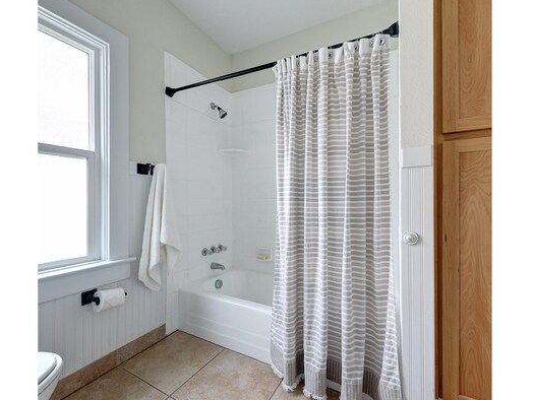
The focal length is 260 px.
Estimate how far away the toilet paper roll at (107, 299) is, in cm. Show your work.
Endpoints: (92, 302), (125, 298)
Real span ≈ 19.2 cm
Apparent span = √((125 - 92)² + (302 - 298)²) = 33 px
Distance = focal length · real span / apparent span = 260 · 19.2 / 33 = 151.3 cm
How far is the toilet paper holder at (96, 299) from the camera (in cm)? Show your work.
Endpoints: (80, 295), (127, 294)
Real span ≈ 25.8 cm
Apparent span = √((127 - 80)² + (295 - 294)²) = 47 px
Distance = focal length · real span / apparent span = 260 · 25.8 / 47 = 142.7 cm
